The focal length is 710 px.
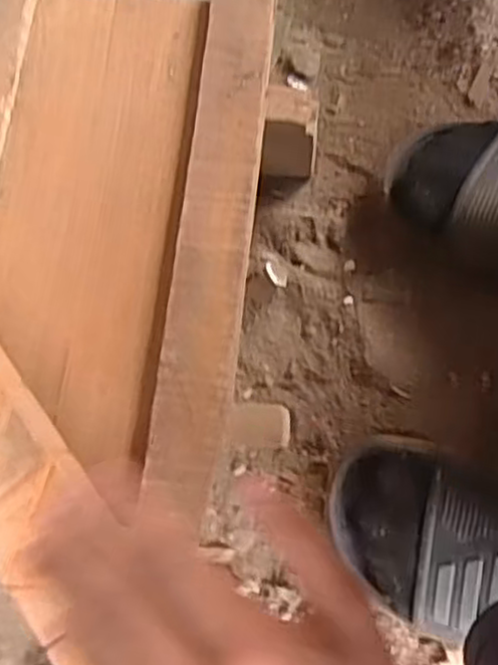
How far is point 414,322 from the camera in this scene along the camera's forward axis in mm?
510

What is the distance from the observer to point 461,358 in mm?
510

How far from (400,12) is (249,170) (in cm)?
25.8

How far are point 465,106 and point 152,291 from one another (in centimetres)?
29.8

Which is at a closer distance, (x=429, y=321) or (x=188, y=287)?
(x=188, y=287)

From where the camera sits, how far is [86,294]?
42.2 cm

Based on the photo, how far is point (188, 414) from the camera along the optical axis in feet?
1.30

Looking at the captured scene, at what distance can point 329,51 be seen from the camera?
55.4 cm

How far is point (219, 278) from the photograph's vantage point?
0.40 meters

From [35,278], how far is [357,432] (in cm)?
24.3

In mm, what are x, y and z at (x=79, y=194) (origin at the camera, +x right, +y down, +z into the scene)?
(-104, -86, 431)

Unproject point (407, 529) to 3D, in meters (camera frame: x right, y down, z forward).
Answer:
(0.096, 0.116, 0.454)

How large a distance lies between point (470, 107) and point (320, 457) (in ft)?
0.95

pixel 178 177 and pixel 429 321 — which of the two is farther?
pixel 429 321

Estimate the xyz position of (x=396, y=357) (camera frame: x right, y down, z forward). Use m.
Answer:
(0.104, 0.015, 0.514)

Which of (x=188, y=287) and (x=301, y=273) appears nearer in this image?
(x=188, y=287)

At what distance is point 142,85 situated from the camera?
437 millimetres

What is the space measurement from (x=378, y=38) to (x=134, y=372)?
1.130 feet

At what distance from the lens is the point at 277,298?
53.2cm

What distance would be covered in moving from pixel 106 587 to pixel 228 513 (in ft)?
0.84

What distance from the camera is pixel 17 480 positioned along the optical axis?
35.7 centimetres
